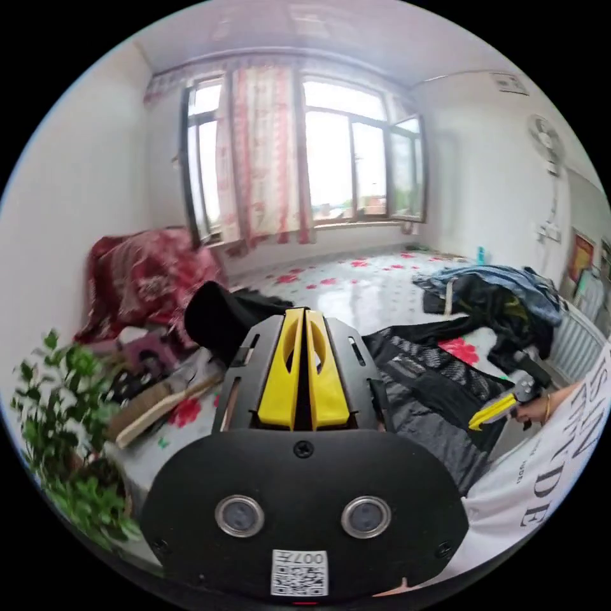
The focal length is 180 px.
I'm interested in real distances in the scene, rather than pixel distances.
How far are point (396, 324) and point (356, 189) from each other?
201.1cm

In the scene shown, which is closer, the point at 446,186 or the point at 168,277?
the point at 168,277

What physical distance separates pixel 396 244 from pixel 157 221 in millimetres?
3068

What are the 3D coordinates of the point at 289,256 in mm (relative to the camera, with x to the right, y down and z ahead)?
(-201, -627, 2024)

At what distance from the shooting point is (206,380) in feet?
2.00

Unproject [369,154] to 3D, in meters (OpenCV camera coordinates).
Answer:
(0.833, -2.084, 1.759)

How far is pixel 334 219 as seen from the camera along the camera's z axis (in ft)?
7.09

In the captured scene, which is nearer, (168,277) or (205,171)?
(168,277)

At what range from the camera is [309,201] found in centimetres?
171.9

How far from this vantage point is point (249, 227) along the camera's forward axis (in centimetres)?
169.7

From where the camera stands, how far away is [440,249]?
212.1 centimetres

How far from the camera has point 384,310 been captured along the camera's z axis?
1006 mm

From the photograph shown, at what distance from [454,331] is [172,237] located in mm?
1903

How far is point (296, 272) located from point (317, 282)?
0.39m

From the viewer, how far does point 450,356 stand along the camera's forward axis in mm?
590

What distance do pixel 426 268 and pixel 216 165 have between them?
2.46 meters

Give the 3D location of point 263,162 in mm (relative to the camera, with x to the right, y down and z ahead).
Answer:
(-444, -1494, 1413)

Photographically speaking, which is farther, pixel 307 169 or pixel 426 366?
pixel 307 169

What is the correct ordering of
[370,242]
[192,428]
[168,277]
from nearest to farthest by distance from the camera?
[192,428] → [168,277] → [370,242]

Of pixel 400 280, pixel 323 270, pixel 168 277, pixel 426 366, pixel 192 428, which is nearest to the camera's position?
pixel 192 428

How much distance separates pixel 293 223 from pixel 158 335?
1.69 meters

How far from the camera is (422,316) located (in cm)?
89.4

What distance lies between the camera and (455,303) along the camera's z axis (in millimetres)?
879
